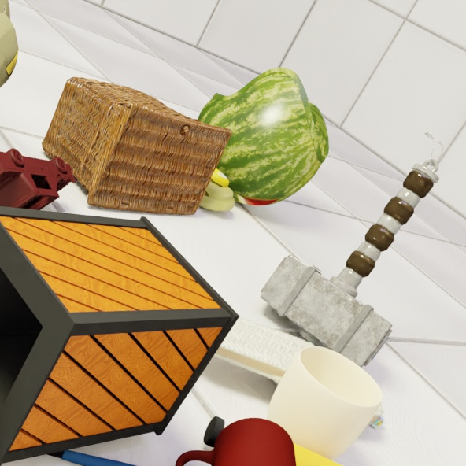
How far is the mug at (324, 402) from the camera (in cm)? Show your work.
Edges: (353, 362), (296, 445)
True size parallel to the image plane ~ 10.5 cm
Size in pixels = sqrt((353 - 296)**2 + (445 - 362)**2) = 101 px
Focal length ~ 720 px
Distance from the camera = focal length * true size / size in pixels = 720 * 10.5 / 101 = 74.9 cm
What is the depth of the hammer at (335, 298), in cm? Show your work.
Edges: (447, 142), (313, 343)
True size parallel to the image plane ~ 33.3 cm
Size in pixels = sqrt((447 - 313)**2 + (343 - 142)**2) = 242 px
Distance from the camera = focal length * true size / size in pixels = 720 * 33.3 / 242 = 99.1 cm
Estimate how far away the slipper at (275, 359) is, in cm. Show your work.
Edges: (224, 338), (383, 409)
True size parallel to the image plane ~ 20.2 cm
Size in pixels = sqrt((383 - 224)**2 + (409 - 338)**2) = 174 px
Distance from the camera = focal length * true size / size in pixels = 720 * 20.2 / 174 = 83.6 cm
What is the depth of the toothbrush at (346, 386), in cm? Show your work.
Edges: (305, 349), (382, 423)
True size parallel to the image plane ~ 14.0 cm
Size in pixels = sqrt((382 - 305)**2 + (423 - 349)**2) = 107 px
Distance from the camera = focal length * true size / size in pixels = 720 * 14.0 / 107 = 94.2 cm
